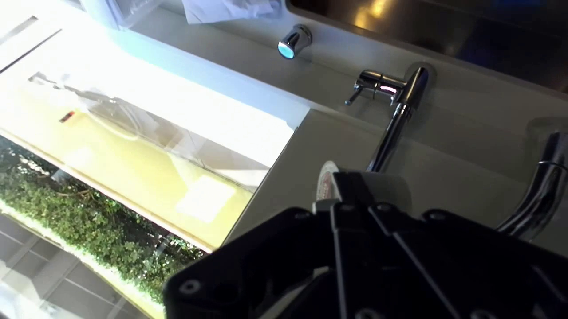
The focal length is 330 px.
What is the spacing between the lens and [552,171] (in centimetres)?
30.3

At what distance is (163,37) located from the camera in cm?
72.1

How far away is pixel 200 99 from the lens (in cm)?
84.8

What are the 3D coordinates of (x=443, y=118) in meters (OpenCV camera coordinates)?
(0.297, -0.079, 0.617)

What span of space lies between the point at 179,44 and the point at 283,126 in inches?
11.40

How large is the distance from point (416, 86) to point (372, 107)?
93mm

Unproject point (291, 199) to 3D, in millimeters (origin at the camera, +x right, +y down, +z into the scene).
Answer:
(8, 63, 524)

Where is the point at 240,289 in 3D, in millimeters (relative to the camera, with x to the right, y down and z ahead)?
(-12, 34, 87)

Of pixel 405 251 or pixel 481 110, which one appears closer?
pixel 405 251

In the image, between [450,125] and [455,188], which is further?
[450,125]

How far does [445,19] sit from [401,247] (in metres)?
0.658

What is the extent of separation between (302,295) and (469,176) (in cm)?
56.9

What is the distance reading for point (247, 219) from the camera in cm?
50.9

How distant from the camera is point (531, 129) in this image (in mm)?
561

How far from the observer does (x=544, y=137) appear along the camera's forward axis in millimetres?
542

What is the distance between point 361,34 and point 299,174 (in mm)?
275

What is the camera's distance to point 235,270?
9.1cm

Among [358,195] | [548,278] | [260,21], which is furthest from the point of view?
[260,21]

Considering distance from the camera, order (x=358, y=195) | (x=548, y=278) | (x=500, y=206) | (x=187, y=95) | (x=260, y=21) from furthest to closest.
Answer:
(x=187, y=95) → (x=260, y=21) → (x=500, y=206) → (x=358, y=195) → (x=548, y=278)

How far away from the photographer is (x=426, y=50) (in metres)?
0.563

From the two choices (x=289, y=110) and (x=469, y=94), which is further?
(x=289, y=110)

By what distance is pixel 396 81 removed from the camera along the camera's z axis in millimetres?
549

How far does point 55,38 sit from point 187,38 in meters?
0.540
